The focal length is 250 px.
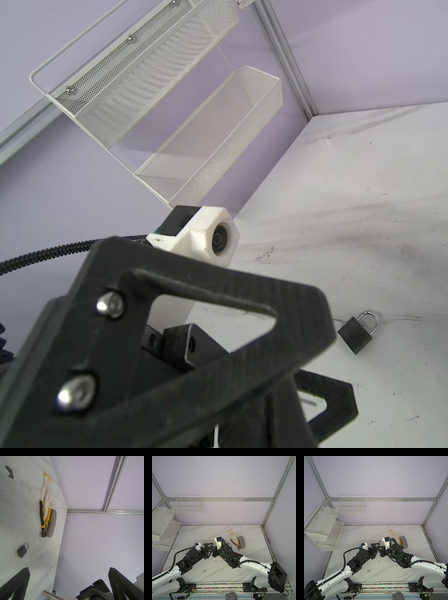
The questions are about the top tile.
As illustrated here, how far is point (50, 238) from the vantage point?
53.4 cm

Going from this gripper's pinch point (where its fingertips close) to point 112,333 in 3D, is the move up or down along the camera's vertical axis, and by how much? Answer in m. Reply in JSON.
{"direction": "up", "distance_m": 0.020}

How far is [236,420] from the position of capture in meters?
0.063

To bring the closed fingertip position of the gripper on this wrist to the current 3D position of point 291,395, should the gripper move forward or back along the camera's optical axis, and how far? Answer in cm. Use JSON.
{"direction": "back", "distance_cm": 2.6}

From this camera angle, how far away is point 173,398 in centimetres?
6.0

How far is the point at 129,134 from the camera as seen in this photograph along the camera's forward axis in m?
0.537

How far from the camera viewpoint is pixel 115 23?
47.9 centimetres

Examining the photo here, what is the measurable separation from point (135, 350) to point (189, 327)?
6.3cm

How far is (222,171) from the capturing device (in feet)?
1.686

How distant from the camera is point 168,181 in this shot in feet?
1.871

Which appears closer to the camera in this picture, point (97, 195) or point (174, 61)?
point (174, 61)

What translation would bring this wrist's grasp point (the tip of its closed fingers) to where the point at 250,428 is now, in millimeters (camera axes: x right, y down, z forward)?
(-8, -2, -33)

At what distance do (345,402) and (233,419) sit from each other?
0.097m

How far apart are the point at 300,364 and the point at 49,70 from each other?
1.863 ft

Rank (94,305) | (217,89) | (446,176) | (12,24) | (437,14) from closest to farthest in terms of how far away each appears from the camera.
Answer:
(94,305), (446,176), (437,14), (12,24), (217,89)

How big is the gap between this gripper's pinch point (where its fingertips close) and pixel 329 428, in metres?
0.069

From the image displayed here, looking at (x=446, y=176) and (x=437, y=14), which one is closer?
(x=446, y=176)

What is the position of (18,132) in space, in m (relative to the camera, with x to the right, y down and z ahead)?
(-0.323, -0.139, 0.461)

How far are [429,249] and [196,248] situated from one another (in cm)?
31.3

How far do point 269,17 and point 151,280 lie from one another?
723 mm

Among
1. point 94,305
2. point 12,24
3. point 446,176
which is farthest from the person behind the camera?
point 12,24

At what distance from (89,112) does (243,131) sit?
250 mm

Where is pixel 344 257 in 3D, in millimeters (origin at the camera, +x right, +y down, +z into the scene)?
(190, 49, 372)

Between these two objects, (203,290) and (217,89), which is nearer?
(203,290)

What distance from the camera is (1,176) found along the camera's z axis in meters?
0.478

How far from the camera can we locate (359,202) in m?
0.411

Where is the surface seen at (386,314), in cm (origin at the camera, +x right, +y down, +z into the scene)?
(20.3, 10.7, 28.8)
